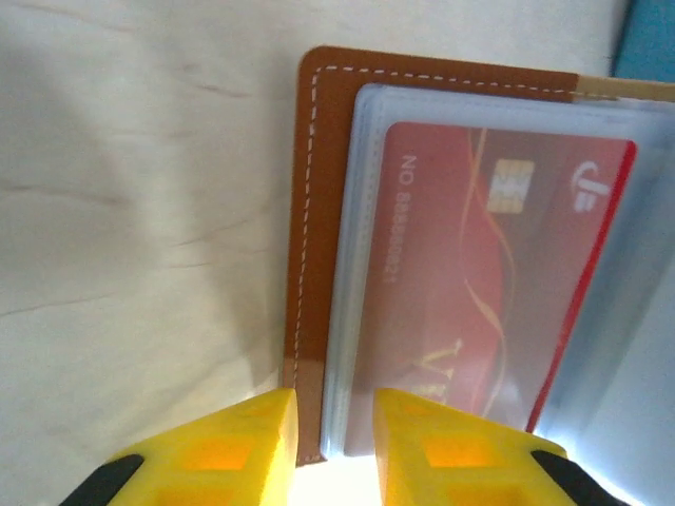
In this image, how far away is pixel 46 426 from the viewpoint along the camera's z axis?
0.238 ft

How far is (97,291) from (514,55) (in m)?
0.13

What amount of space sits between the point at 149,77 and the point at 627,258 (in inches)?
4.70

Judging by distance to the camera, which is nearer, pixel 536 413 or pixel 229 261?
pixel 229 261

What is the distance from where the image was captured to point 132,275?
7.4 centimetres

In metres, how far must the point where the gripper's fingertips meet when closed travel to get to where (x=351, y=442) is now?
0.03

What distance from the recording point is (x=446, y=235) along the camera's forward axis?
3.76 inches

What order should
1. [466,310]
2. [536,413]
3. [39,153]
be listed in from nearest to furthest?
[39,153], [466,310], [536,413]

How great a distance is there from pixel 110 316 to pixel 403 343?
0.07 m

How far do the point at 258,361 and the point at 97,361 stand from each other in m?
0.04

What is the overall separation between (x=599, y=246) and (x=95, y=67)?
12.1cm

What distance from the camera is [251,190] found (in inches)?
3.31

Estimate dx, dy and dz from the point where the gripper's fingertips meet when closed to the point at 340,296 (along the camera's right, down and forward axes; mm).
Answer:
(1, -25, 3)

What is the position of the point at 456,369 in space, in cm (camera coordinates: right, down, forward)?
(3.4, 3.2, 11.4)

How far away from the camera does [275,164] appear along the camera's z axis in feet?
0.28

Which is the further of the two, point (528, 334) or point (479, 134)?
point (528, 334)

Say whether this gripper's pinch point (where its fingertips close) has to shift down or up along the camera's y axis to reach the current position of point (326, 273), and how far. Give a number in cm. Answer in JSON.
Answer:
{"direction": "up", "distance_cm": 3.1}

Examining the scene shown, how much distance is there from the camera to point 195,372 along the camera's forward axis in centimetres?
8.9

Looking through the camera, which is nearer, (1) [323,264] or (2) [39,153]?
(2) [39,153]

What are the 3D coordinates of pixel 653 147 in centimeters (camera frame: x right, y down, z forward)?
(7.8, -2.6, 9.9)

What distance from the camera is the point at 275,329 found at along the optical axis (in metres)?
0.10

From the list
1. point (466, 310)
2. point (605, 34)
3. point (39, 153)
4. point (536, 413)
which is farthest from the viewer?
point (605, 34)

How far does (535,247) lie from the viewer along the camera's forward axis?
105 mm

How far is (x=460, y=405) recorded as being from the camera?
0.393 ft

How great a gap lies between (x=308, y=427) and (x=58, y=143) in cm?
8.7

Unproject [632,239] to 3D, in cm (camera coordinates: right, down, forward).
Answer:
(7.9, -0.4, 10.7)

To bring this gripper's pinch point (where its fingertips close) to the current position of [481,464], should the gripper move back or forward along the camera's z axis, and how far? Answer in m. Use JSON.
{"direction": "back", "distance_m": 0.025}
